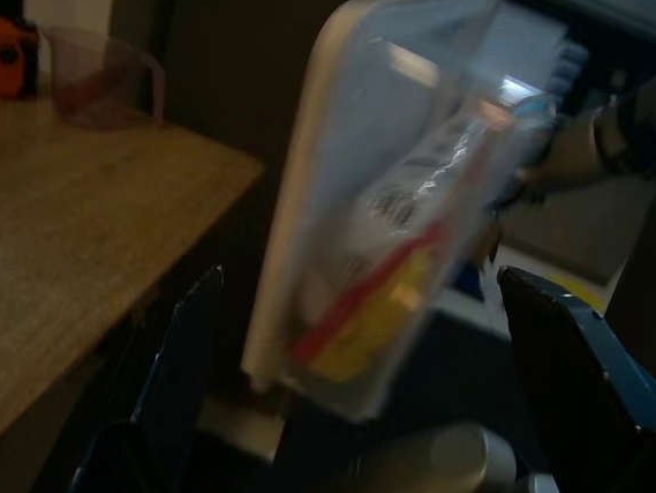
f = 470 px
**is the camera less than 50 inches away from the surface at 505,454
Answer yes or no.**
Yes.

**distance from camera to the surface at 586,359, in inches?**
Approximately 3.0 inches.

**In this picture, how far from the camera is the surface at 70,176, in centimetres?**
Approximately 50.8 centimetres.

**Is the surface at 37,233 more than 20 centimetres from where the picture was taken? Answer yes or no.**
Yes.

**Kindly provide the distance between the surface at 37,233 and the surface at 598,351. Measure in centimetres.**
Approximately 44.7 centimetres.

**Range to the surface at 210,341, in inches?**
Approximately 3.7 inches.

